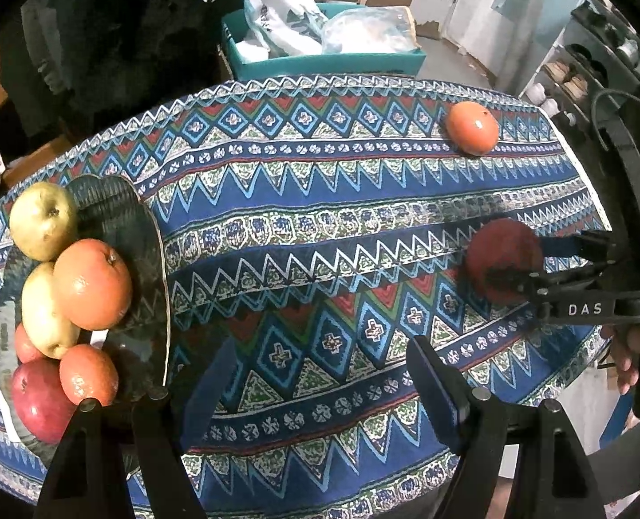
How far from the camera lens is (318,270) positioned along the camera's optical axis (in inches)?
7.49

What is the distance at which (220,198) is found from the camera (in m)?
0.192

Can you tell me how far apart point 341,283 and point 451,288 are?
9.8cm

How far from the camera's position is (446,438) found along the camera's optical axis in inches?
2.47

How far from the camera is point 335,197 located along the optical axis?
0.221 meters

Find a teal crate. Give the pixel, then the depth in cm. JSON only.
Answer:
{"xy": [325, 61], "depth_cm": 34.6}

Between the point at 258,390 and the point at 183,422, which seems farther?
the point at 258,390

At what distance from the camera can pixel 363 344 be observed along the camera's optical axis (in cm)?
17.6

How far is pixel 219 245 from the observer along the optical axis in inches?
7.00

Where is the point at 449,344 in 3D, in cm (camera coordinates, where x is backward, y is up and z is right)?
(-18.7, -6.6, 10.0)

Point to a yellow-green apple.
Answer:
[42, 220]

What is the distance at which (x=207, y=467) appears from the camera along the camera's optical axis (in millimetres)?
131

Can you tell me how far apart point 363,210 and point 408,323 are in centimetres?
9.8

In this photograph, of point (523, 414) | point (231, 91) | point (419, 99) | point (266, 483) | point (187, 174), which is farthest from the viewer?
point (419, 99)

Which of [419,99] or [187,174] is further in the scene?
[419,99]

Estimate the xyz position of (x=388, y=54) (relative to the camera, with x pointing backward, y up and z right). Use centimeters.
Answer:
(-36.2, 35.6, 11.8)

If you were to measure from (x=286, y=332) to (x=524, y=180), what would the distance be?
1.177 ft

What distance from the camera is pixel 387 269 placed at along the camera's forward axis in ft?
0.676

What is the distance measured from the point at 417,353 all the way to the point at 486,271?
0.410ft

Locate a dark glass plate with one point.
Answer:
[139,250]
